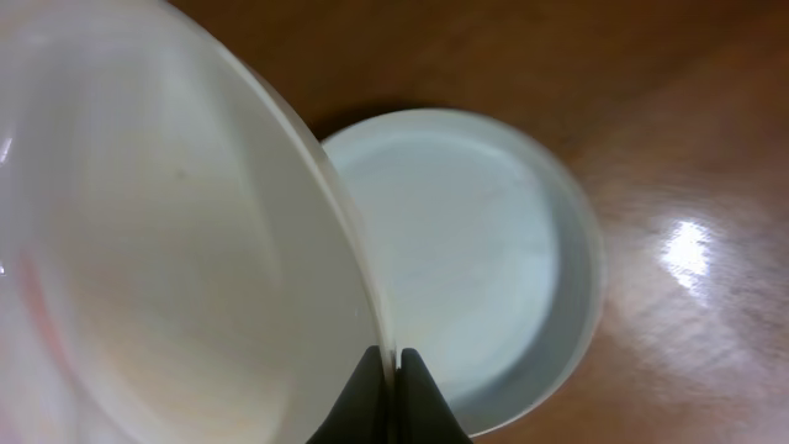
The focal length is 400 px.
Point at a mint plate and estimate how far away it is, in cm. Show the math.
Location: (494, 247)
Edges: (431, 108), (540, 402)
Apparent span = √((540 − 431)² + (402 − 108)²) = 314 px
Real span ≈ 18.4 cm
Distance = focal length × real span / apparent span = 400 × 18.4 / 314 = 23.4 cm
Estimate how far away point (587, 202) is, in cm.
22.5
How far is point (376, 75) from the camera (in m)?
0.22
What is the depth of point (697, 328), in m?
0.23
